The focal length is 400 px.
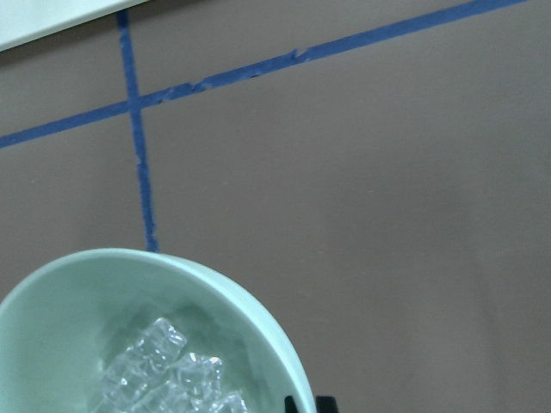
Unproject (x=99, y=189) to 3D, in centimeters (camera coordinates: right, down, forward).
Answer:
(-14.0, -1.2, 31.5)

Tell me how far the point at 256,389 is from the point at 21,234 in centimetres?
25.3

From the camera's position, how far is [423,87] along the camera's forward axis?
0.269m

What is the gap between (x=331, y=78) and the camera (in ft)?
0.927

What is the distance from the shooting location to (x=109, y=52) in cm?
32.3

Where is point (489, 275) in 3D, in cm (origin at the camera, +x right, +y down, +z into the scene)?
(13.4, 4.5, 25.1)

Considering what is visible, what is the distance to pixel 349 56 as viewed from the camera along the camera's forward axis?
0.923 feet

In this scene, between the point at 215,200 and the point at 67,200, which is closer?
the point at 215,200

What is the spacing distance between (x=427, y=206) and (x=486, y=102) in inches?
3.05

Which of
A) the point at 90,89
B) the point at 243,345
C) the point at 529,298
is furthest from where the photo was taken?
the point at 90,89

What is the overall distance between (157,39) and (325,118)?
150mm

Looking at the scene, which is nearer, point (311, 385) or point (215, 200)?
point (311, 385)

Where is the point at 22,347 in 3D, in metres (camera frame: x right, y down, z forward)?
(-0.120, 0.067, 0.187)

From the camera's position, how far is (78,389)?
0.632 ft

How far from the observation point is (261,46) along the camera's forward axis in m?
0.296

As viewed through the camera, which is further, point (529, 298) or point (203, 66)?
point (203, 66)

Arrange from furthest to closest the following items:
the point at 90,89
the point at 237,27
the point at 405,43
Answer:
the point at 90,89 > the point at 237,27 > the point at 405,43

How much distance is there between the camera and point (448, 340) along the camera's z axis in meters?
0.252

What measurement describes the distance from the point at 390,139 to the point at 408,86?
0.039 metres

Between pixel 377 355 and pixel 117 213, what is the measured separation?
217 mm

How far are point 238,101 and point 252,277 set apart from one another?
0.425 feet

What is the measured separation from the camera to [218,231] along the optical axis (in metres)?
0.291

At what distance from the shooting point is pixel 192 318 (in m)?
0.195
